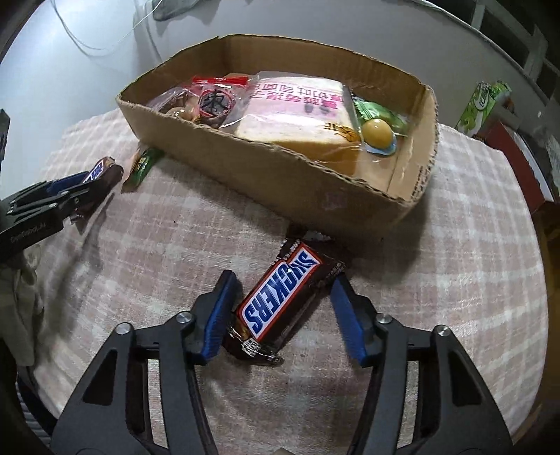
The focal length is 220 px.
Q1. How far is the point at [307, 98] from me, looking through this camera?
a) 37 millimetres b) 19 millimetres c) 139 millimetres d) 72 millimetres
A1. c)

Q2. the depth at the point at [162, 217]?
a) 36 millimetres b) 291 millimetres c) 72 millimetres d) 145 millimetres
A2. d)

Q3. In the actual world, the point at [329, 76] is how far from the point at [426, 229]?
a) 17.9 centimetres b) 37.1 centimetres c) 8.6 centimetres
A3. a)

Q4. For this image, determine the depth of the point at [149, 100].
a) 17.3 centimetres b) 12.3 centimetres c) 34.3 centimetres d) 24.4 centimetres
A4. a)

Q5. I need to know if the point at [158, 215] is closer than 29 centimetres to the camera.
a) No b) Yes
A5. b)

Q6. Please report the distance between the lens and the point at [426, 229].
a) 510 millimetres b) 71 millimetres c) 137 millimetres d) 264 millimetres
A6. c)

